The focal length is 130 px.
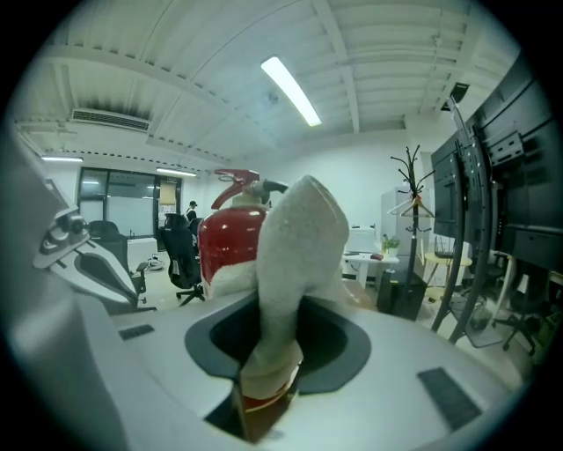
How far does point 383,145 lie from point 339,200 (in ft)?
4.100

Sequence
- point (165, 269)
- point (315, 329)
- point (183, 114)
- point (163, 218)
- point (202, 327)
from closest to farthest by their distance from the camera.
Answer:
1. point (202, 327)
2. point (315, 329)
3. point (183, 114)
4. point (165, 269)
5. point (163, 218)

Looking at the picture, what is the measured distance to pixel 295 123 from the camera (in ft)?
7.039

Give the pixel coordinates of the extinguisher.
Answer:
[219, 247]

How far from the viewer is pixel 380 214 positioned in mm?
1839

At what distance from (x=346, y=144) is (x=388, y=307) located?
8.368 feet

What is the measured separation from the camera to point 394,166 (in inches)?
65.30

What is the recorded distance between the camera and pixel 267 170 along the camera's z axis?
2.993 m

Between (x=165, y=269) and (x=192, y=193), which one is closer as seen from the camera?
(x=165, y=269)

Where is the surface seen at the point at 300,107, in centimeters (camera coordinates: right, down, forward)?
(24.7, -143.5, 131.1)

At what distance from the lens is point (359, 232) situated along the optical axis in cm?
124.7

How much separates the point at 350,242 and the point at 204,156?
387.9 cm

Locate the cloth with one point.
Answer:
(294, 255)

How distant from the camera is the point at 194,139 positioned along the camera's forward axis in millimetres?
2411

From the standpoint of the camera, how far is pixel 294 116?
6.409 ft

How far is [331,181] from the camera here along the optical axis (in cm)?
226.0

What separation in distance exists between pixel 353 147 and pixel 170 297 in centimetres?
379.0

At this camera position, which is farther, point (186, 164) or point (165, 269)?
point (186, 164)

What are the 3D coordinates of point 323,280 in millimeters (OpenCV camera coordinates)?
(27, 35, 77)
